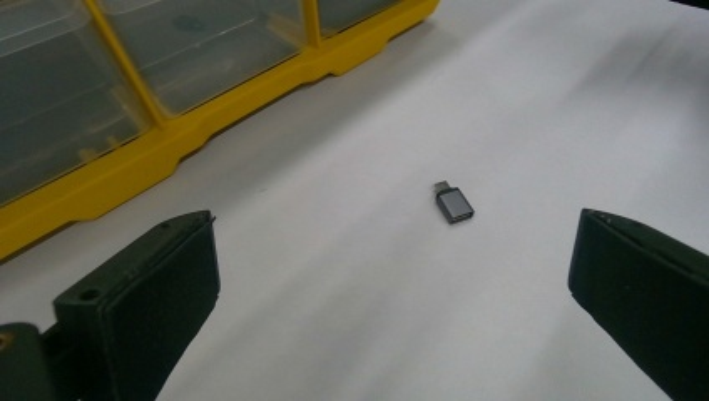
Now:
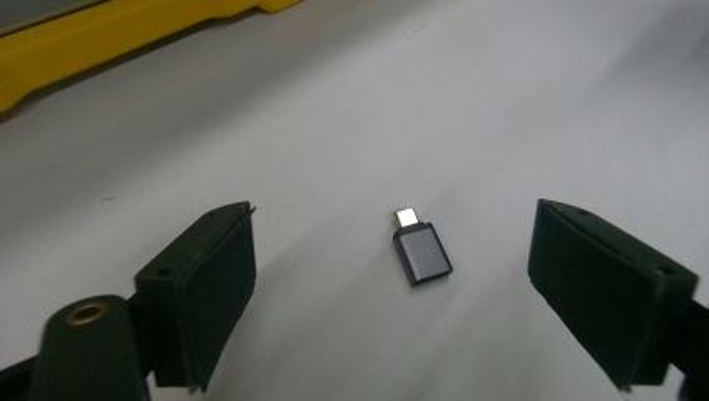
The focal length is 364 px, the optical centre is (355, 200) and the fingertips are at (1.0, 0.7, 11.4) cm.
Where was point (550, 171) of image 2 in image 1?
[536, 155]
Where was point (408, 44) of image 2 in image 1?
[431, 85]
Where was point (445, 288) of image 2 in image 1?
[471, 223]
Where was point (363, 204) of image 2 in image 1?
[413, 181]
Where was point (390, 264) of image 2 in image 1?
[435, 213]
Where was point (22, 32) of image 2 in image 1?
[198, 108]
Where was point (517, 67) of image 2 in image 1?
[508, 92]
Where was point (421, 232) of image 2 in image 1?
[452, 192]
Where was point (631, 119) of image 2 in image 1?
[592, 120]
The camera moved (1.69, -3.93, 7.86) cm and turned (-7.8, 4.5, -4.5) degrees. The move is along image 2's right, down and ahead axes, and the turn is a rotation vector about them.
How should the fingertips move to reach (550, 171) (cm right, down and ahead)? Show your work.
Same point in image 1: (536, 155)
Lens distortion: small
With the camera's turn undone = (536, 155) rotated by (7.8, -4.5, 4.5) degrees = (510, 119)
Parallax in y = 119 − 171 = -52 px
Pixels from centre = 119 − 200 = -81 px
Depth = (focal length × move down − pixels from centre × move ahead) ÷ parallax = (364 × (-3.93) − (-81) × 7.86) ÷ (-52) = (-1430.52 − (-636.66)) ÷ (-52) = -793.86 ÷ (-52) = 15.3 cm
Right of the camera = (x − centre x) × depth ÷ focal length = (550 − 355) × 15.3 ÷ 364 = 8.2 cm
Down from the camera = (y − centre y) × depth ÷ focal length = (171 − 200) × 15.3 ÷ 364 = -1.2 cm
Offset = (right, down, depth) − fingertips = (8.2, -1.2, 15.3) − (1.0, 0.7, 11.4) = (7.2, -1.9, 3.9) cm
Between the fingers? no
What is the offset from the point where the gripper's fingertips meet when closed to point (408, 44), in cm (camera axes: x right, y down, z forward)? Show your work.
Same point in image 1: (431, 85)
Lens distortion: small
With the camera's turn undone = (431, 85) rotated by (7.8, -4.5, 4.5) degrees = (416, 35)
Parallax in y = 35 − 44 = -9 px, too small to triangulate
Depth by eye ≈ 18.1 cm
Right of the camera = (x − centre x) × depth ÷ focal length = (408 − 355) × 18.1 ÷ 364 = 2.6 cm
Down from the camera = (y − centre y) × depth ÷ focal length = (44 − 200) × 18.1 ÷ 364 = -7.8 cm
Offset = (right, down, depth) − fingertips = (2.6, -7.8, 18.1) − (1.0, 0.7, 11.4) = (1.6, -8.5, 6.7) cm
Between the fingers? no
